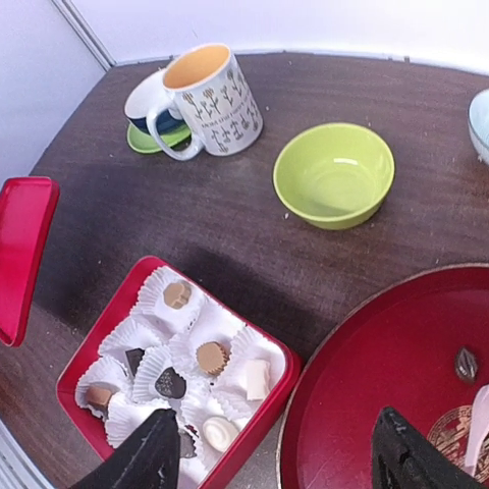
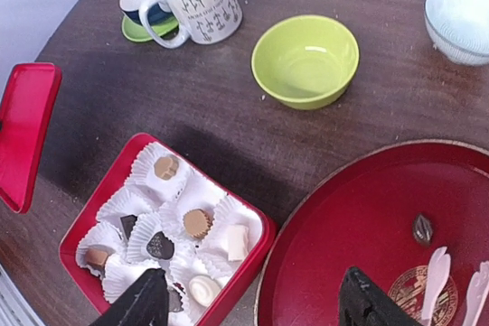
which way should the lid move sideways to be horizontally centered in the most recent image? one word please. Right
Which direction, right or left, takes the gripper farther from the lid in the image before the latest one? Right
